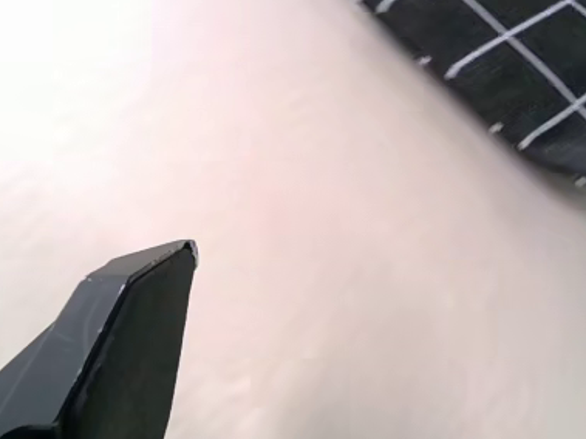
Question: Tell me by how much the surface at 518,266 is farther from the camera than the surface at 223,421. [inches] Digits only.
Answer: 1.8

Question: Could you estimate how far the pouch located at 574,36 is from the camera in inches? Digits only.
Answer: 9.3

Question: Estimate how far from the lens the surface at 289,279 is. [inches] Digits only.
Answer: 6.3

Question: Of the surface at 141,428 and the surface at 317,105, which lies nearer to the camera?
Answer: surface at 141,428

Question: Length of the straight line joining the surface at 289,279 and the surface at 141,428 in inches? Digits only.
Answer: 3.4

